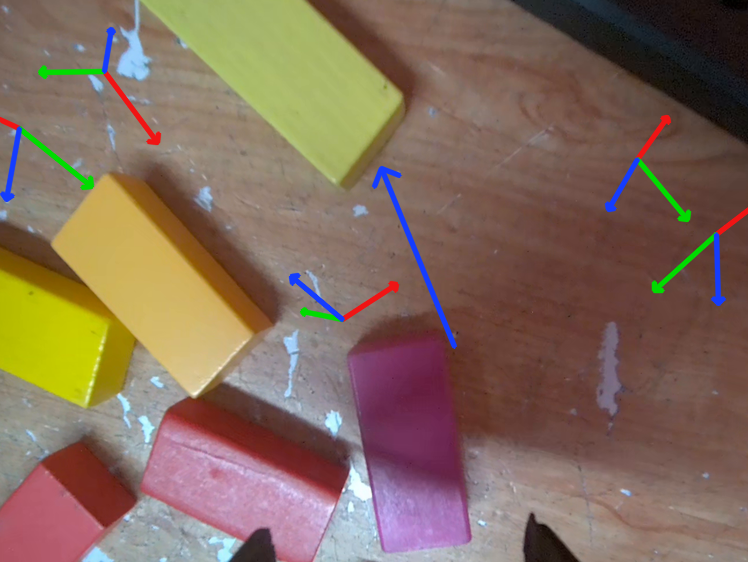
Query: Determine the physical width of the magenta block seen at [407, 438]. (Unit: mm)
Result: Approx. 29 mm.
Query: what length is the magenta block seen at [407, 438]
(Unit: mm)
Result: Approx. 62 mm.
